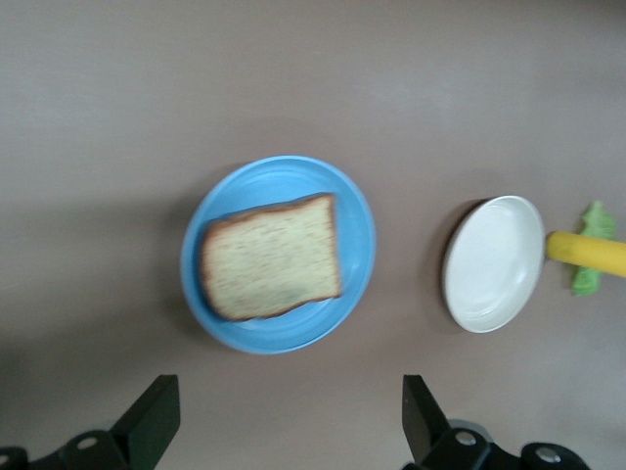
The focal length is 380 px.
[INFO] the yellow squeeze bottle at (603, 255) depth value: 0.530 m
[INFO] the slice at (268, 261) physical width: 0.138 m
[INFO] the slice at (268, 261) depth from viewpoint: 0.370 m
